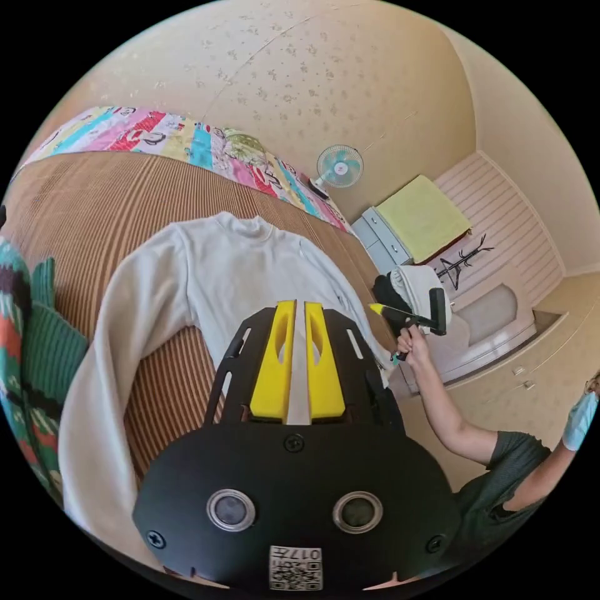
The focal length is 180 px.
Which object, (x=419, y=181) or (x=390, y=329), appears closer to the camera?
(x=390, y=329)

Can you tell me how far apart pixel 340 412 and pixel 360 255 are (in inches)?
52.22

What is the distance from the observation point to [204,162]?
1.829ft

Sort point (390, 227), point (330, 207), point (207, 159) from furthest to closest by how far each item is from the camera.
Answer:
1. point (390, 227)
2. point (330, 207)
3. point (207, 159)

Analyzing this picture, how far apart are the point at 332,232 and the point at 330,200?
806 millimetres

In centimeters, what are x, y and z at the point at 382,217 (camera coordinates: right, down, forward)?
(118.9, -132.8, 227.7)

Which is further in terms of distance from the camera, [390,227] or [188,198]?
[390,227]

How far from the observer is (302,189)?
1232 mm

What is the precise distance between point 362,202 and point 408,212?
0.728m

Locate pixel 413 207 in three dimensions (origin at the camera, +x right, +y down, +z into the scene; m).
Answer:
(1.649, -1.470, 2.084)

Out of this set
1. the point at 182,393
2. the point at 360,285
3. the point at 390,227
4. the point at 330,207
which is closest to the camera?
the point at 182,393

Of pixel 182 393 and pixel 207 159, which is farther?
pixel 207 159

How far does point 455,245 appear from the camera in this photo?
2.002 metres

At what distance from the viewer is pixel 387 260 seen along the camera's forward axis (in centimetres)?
227.2

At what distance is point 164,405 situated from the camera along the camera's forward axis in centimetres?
18.3

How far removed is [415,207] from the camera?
2063 mm

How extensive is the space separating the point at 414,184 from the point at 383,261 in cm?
140.5

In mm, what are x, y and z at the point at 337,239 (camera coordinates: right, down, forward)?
(226, -446, 1106)

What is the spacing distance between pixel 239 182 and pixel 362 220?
227.6cm

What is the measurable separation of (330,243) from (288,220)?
30.9cm

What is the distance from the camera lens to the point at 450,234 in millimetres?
1820

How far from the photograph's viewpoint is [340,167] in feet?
4.185

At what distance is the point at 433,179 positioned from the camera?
2.034 meters
